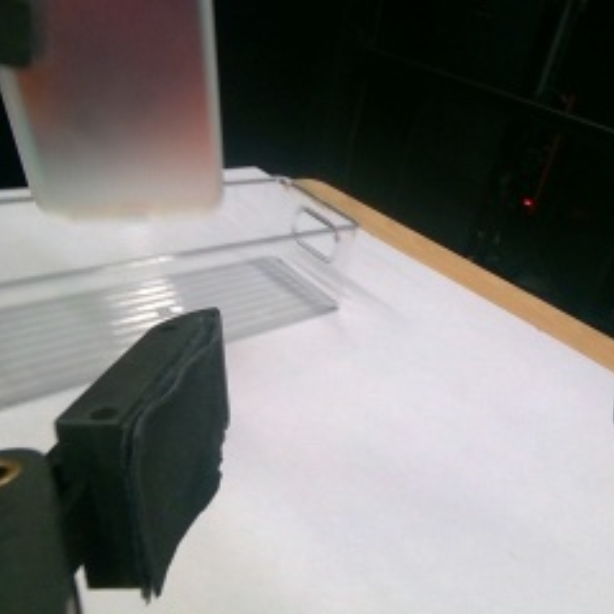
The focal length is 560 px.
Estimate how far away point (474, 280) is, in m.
0.585
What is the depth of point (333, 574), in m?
0.247
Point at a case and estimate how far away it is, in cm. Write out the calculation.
Position in the image: (118, 108)
Endpoints: (6, 108), (218, 108)
Apparent span = 218 - 6 = 212 px
Real span ~ 7.2 cm
Depth = focal length * real span / apparent span = 560 * 7.2 / 212 = 19.0 cm
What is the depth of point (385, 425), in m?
0.338
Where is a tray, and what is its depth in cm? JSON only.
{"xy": [126, 300], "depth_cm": 38.7}
